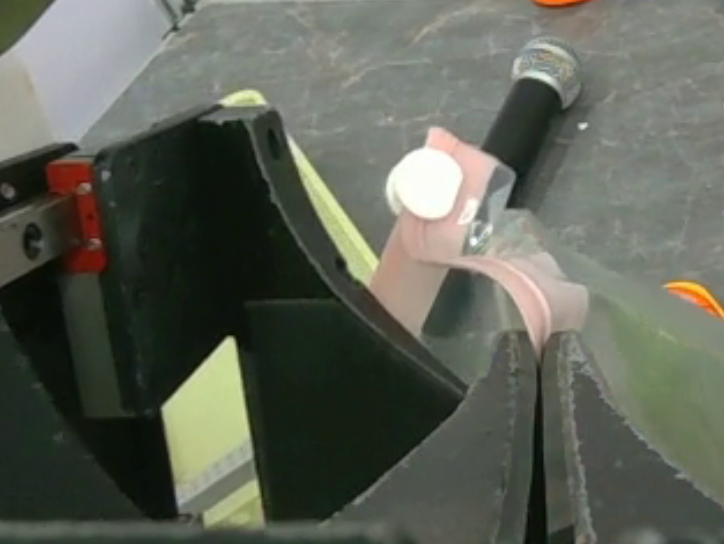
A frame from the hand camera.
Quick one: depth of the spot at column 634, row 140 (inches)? Its depth is about 24.8 inches.
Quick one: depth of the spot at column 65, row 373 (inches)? Its depth is about 7.5 inches.
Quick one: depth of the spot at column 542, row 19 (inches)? Its depth is about 30.0 inches.
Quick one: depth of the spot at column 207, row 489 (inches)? Its depth is about 18.5 inches.
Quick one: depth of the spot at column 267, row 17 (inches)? Its depth is about 36.9 inches.
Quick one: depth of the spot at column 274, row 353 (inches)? Its depth is about 8.8 inches.
